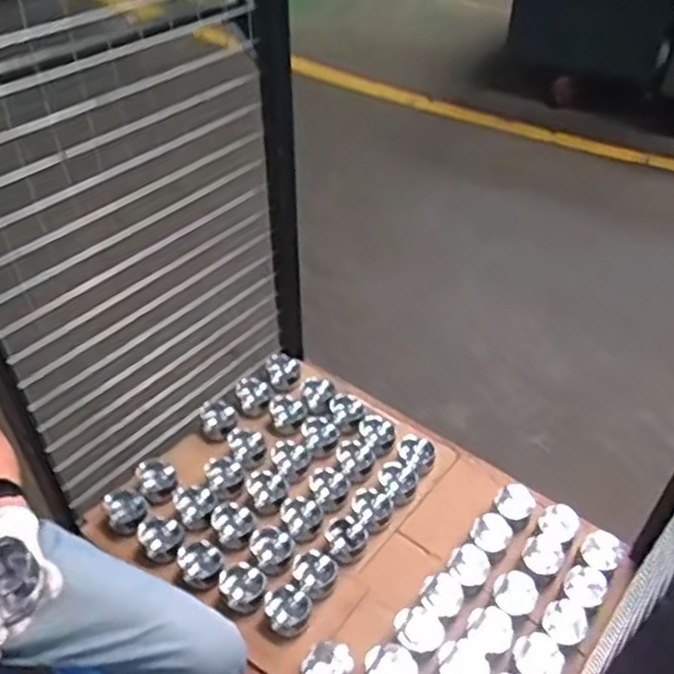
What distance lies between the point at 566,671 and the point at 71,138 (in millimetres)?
1186

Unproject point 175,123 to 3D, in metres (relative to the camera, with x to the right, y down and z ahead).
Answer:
(-0.269, -0.358, 1.259)

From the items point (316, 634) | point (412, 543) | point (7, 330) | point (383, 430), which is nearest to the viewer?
point (7, 330)

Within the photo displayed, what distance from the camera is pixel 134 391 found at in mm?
1484

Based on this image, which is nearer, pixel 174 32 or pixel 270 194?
pixel 174 32

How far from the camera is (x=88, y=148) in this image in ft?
3.72

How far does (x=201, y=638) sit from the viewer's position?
1022mm

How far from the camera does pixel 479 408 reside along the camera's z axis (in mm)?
1990

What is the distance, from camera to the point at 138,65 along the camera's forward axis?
3.688ft

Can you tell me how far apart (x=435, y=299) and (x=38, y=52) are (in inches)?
49.29

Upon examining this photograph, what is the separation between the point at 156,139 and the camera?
124.6cm

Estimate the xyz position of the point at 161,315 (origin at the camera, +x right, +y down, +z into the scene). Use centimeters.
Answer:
(-35.8, -4.0, 150.2)

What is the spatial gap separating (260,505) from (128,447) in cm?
29.6

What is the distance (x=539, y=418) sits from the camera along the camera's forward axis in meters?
1.93

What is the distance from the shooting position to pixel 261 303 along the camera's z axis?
169.5 cm

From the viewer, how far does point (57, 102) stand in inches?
41.57

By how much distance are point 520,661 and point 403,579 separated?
28.3cm

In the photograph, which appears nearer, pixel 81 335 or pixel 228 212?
pixel 81 335

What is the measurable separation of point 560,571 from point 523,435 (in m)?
0.62

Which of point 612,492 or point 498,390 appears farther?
point 498,390

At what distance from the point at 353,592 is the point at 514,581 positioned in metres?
0.31

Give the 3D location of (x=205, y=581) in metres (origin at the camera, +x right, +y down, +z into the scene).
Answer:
(-0.249, 0.469, 1.342)

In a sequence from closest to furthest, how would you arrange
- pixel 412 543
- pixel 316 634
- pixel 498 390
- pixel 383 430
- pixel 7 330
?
pixel 7 330 < pixel 316 634 < pixel 412 543 < pixel 383 430 < pixel 498 390
